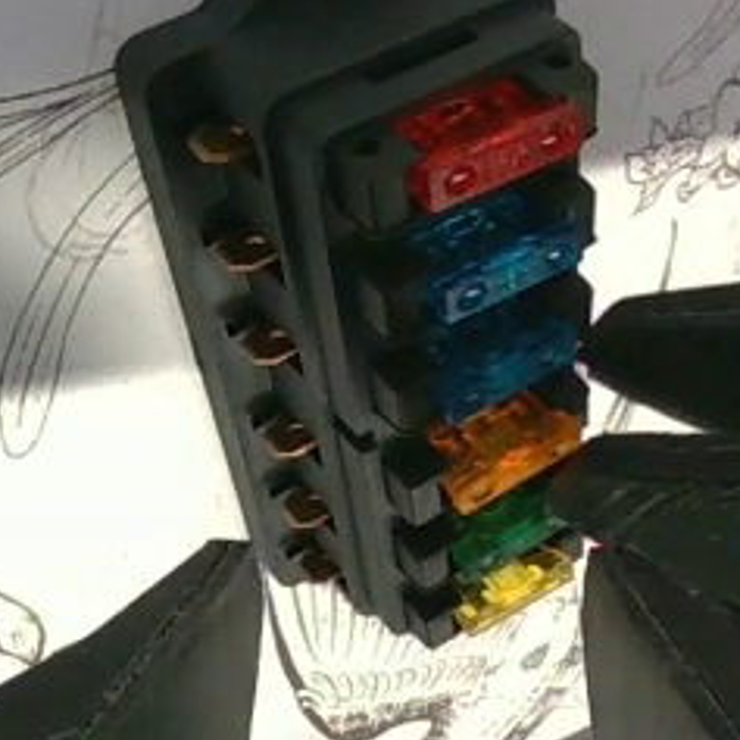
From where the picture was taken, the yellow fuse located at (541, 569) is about 17.4 centimetres away.
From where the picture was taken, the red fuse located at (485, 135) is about 12.3 centimetres away.
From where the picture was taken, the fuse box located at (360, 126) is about 12.1 centimetres away.
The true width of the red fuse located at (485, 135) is 1.1 centimetres.
